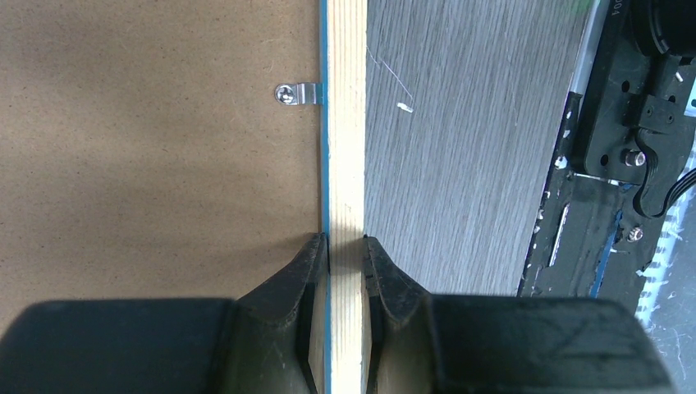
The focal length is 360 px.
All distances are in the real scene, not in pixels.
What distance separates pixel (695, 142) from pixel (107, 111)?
about 0.318 m
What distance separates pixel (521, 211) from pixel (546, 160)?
about 0.031 m
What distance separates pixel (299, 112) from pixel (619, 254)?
about 0.225 m
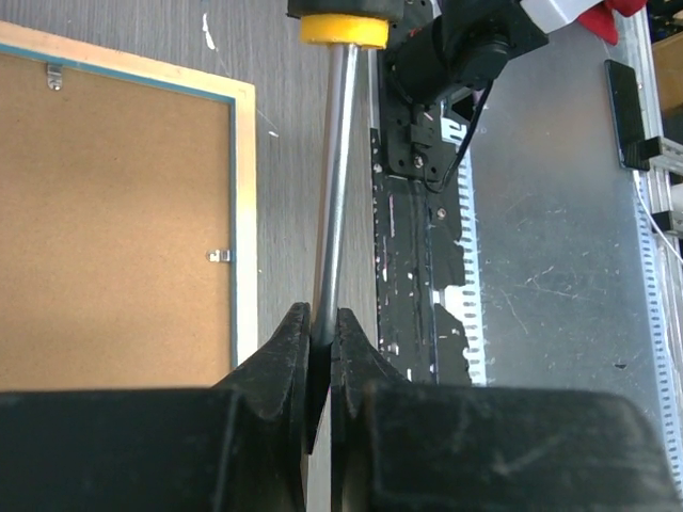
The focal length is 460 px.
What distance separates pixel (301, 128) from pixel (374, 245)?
about 0.117 m
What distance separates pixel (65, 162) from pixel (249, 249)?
about 0.126 m
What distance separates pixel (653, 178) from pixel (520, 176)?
about 0.323 m
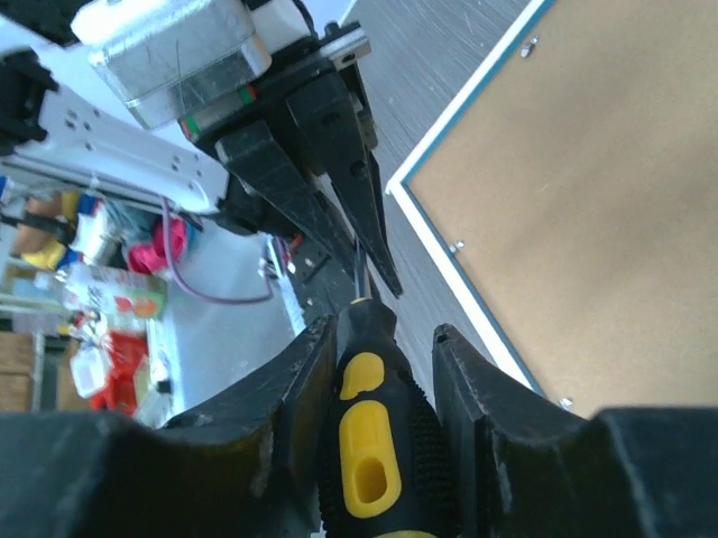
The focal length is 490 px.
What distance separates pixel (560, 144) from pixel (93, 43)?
about 0.370 m
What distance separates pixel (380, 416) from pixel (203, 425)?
about 0.046 m
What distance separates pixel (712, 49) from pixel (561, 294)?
about 0.204 m
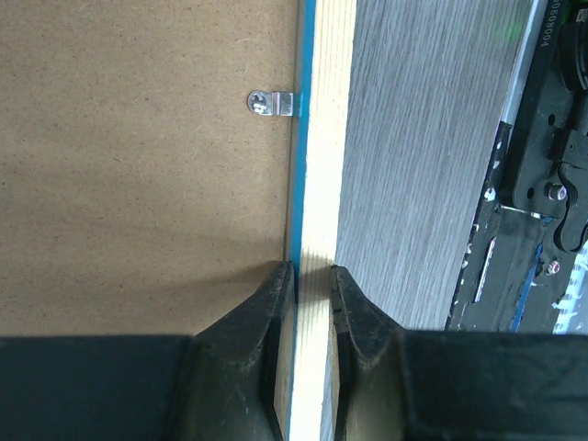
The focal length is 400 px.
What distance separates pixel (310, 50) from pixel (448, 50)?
about 0.079 m
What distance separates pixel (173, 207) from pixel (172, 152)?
about 0.017 m
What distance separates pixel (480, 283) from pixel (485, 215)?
about 0.041 m
